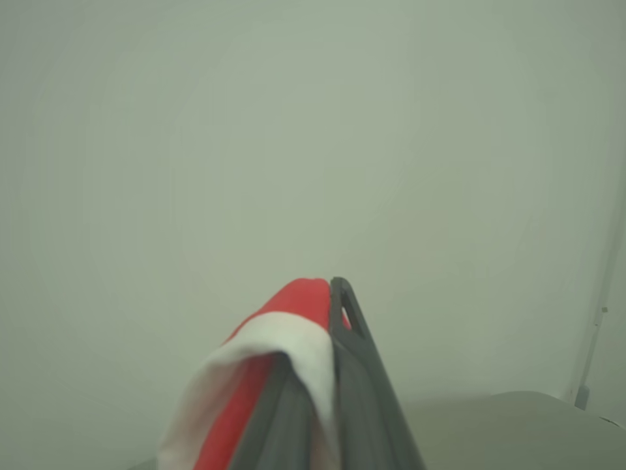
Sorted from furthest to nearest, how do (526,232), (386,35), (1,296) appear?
1. (526,232)
2. (386,35)
3. (1,296)

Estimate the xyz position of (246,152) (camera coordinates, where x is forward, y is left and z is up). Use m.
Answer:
(0.607, 0.123, 0.151)

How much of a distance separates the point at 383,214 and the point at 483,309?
37.6 cm

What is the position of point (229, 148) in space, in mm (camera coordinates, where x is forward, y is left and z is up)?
(596, 151, 155)

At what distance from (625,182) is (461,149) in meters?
0.47

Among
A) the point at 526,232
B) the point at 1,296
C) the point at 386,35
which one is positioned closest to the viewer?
the point at 1,296

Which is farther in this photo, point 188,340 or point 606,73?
point 606,73

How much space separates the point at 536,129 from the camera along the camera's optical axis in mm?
721

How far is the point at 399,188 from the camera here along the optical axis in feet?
2.38

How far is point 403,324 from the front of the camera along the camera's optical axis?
2.516ft

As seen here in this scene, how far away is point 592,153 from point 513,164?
22.8 cm

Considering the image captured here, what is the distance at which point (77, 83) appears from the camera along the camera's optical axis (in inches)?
19.99

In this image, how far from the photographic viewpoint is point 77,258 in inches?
21.03

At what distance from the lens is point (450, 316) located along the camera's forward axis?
794 mm

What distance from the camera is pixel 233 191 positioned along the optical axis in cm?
60.8

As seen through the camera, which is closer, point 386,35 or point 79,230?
point 79,230

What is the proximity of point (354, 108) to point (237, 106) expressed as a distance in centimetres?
23.2

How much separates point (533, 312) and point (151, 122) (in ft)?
3.24

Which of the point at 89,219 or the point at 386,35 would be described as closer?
the point at 89,219

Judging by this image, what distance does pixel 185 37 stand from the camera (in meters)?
0.55

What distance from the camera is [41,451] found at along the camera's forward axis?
0.54 metres

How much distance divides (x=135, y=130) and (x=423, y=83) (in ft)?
1.78

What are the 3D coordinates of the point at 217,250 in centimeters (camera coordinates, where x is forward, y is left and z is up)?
(61.3, 18.1, -3.1)
